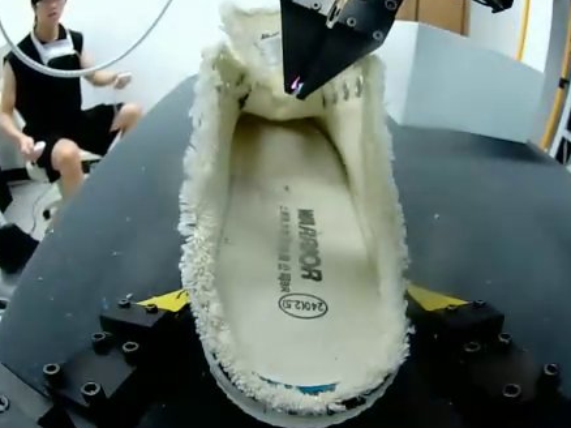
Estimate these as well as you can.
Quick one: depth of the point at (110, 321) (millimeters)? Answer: Around 69 millimeters.
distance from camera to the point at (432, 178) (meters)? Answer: Roughly 0.225 meters from the viewpoint.
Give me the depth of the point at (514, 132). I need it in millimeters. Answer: 339 millimeters.
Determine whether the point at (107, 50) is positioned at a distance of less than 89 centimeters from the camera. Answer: no
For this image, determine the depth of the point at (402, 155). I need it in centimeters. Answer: 25.9 centimeters or so.
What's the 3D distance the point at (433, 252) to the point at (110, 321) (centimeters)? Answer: Roughly 16.9 centimeters in a straight line.
